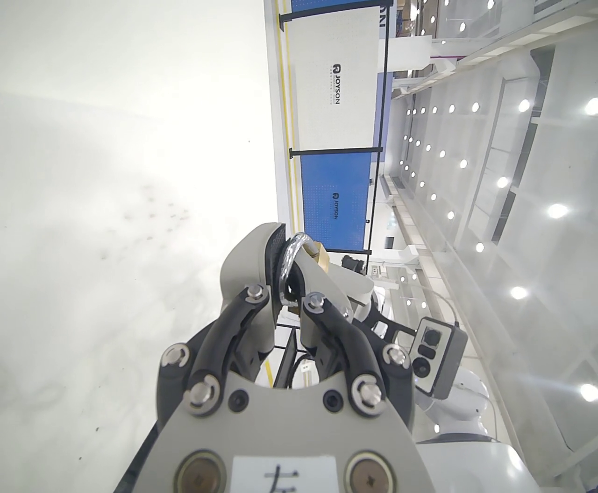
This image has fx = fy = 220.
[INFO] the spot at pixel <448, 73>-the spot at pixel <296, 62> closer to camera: The spot at pixel <296, 62>
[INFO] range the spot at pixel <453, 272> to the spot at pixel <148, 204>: 11.9 m
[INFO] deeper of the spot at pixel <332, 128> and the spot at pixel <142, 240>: The spot at pixel <332, 128>
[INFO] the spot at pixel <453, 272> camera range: 9.6 m
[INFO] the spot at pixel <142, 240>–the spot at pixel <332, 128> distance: 3.0 m
